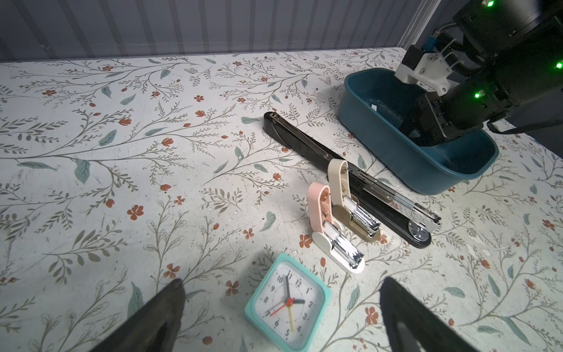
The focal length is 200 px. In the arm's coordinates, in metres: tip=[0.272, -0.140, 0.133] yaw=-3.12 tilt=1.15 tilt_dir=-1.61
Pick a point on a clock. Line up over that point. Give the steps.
Clock: at (287, 307)
Where the gripper would land: (263, 315)
Error right in the image ≈ 0.021 m
Error up in the image ≈ 0.006 m
Image right, in the arm's axes = (cos(yaw), sin(yaw)) = (cos(-3.12), sin(-3.12)) = (-1.000, -0.022)
Image up, in the arm's axes = (-sin(yaw), cos(yaw)) = (0.022, -1.000)
Move = error right × image right + error up × image up = 0.021 × (-1.000, -0.022) + 0.006 × (0.022, -1.000) = (-0.021, -0.006) m
Target = tip + move = (0.272, -0.140) + (-0.021, -0.006) = (0.251, -0.146) m
Length of the move = √((-0.021)² + (-0.006)²) = 0.022 m
Already lined up (within 0.02 m)? 0.022 ≥ 0.02, so no
